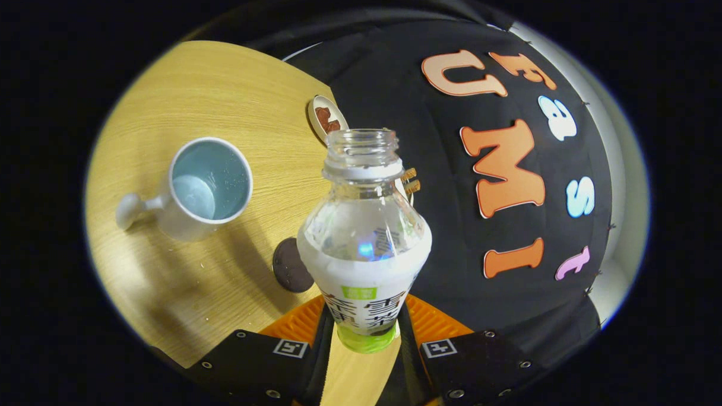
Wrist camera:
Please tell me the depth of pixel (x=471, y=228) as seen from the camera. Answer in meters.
0.583

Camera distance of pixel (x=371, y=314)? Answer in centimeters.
8.5

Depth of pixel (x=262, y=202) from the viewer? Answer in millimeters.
252

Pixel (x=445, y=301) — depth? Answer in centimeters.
66.9

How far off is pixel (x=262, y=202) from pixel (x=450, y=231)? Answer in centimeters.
58.6

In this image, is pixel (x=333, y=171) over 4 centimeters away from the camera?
yes

